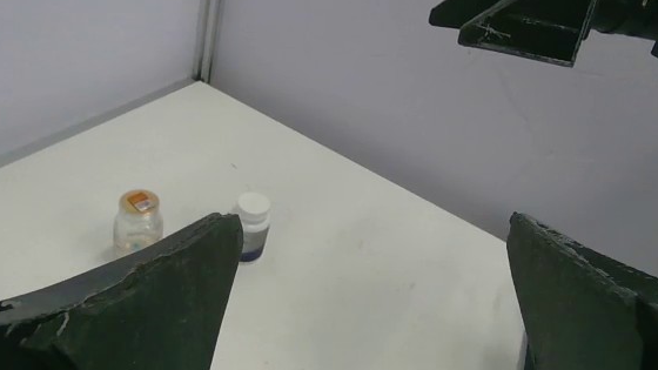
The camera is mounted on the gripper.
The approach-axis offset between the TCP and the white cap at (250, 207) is 23.0 centimeters.
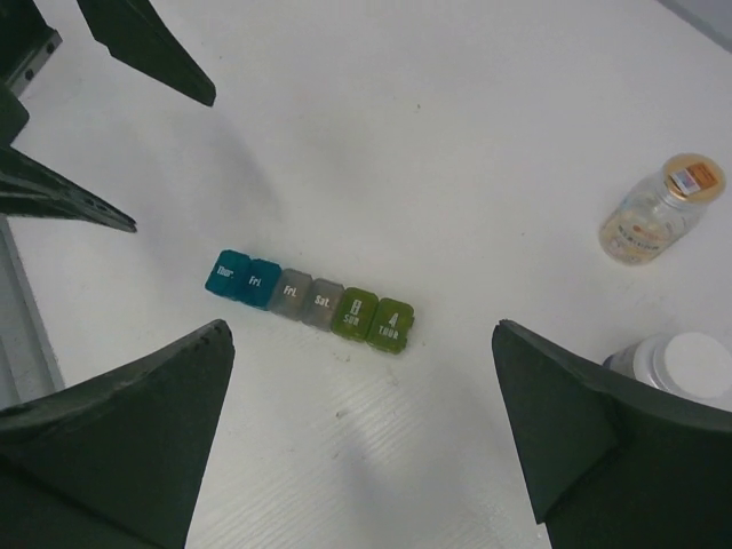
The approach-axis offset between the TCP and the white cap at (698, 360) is 4.6 centimeters.
